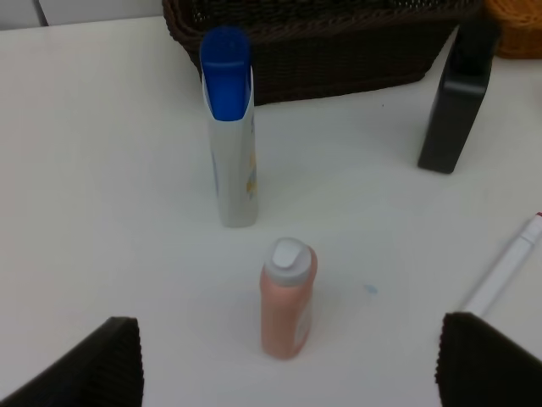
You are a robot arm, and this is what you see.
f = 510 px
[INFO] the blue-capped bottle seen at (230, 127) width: 3 cm
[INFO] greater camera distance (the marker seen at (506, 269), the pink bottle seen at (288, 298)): the marker
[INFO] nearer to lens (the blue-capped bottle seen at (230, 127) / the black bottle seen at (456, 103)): the blue-capped bottle
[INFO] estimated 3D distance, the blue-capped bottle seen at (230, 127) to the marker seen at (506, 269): 26 cm
